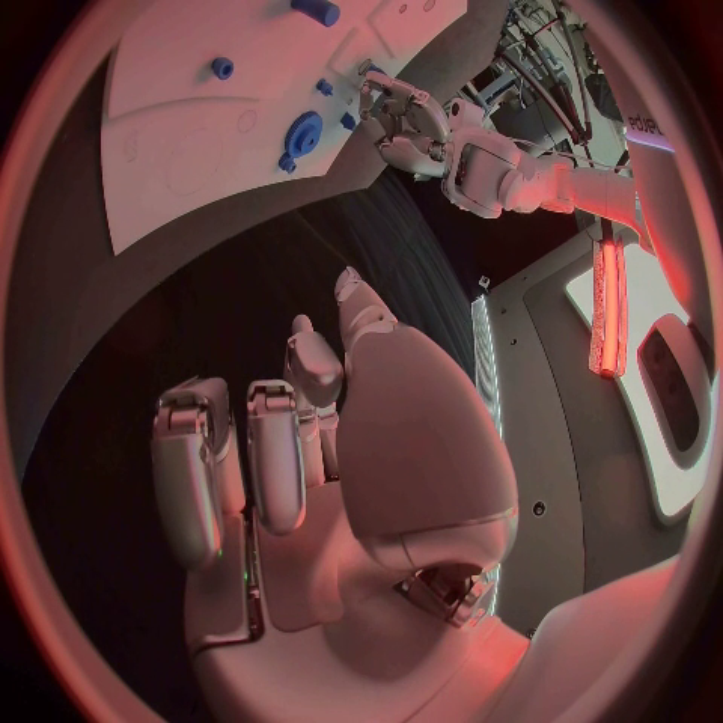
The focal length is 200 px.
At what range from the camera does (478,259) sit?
7.513ft

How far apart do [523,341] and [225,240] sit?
7.087 ft

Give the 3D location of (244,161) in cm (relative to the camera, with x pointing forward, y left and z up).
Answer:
(17.5, 13.1, 18.8)

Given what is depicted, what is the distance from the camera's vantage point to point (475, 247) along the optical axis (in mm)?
2238

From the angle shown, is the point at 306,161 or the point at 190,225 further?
the point at 306,161

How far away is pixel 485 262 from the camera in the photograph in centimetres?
226.4

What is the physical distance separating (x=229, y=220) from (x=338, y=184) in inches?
13.20

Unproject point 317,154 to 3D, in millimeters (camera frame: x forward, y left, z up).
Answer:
(278, 67, 285)

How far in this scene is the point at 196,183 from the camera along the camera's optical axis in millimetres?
140

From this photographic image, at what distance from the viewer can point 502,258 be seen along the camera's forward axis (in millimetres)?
2143

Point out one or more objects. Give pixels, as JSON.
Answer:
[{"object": "bare table", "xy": [136, 347]}, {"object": "board", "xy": [167, 106]}]

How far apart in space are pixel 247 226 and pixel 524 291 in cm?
266.6

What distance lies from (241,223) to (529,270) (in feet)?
9.867

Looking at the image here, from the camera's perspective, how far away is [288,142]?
0.196 meters

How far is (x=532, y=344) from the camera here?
1.404 m

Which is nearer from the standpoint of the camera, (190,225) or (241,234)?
(190,225)

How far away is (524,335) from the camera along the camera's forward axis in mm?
1527
